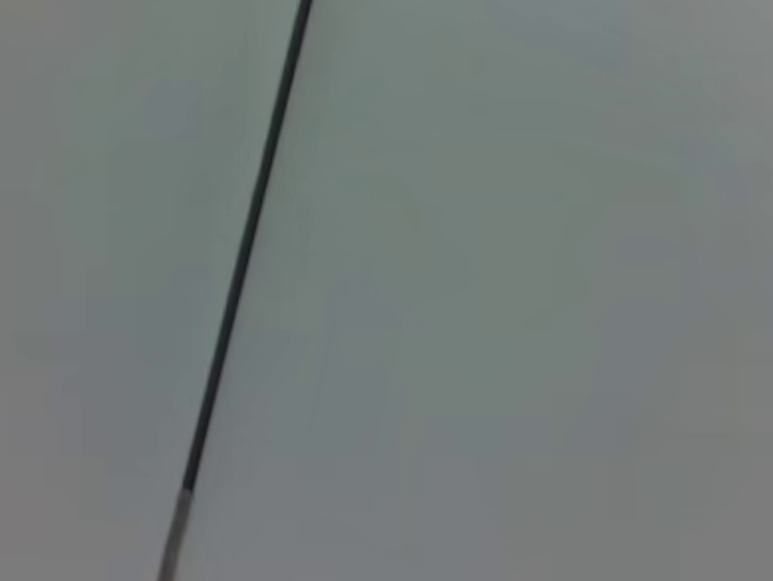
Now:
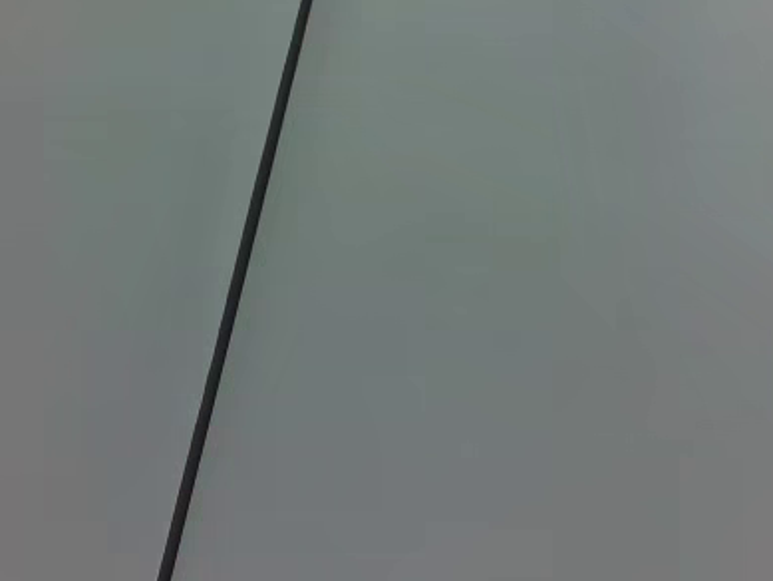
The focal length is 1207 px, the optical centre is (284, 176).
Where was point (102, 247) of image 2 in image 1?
[151, 72]
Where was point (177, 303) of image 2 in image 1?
[225, 128]
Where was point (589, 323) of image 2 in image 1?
[628, 149]
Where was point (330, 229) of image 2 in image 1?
[375, 58]
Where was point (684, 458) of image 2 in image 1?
[717, 278]
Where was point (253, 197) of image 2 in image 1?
[298, 26]
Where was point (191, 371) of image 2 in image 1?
[239, 193]
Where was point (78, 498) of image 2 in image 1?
[133, 310]
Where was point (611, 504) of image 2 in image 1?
[644, 321]
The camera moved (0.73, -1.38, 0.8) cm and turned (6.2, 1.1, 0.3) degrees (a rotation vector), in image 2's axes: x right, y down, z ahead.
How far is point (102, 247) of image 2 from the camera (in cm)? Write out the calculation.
Same point in image 1: (151, 72)
Lens distortion: small
With the camera's turn undone = (151, 72) rotated by (-6.2, -1.1, -0.3) degrees = (128, 204)
Parallax in y = 204 - 247 = -43 px
Pixels from centre = 204 - 176 = 28 px
Depth = (focal length × move down - pixels from centre × move ahead) / parallax = (1207 × (-1.38) - 28 × 0.8) / (-43) = (-1665.66 - 22.4) / (-43) = -1688.06 / (-43) = 39.3 cm
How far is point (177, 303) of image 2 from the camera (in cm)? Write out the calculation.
Same point in image 1: (225, 128)
Lens distortion: small
With the camera's turn undone = (225, 128) rotated by (-6.2, -1.1, -0.3) degrees = (202, 259)
Parallax in y = 259 - 303 = -44 px
Pixels from centre = 259 - 176 = 83 px
Depth = (focal length × move down - pixels from centre × move ahead) / parallax = (1207 × (-1.38) - 83 × 0.8) / (-44) = (-1665.66 - 66.4) / (-44) = -1732.06 / (-44) = 39.4 cm
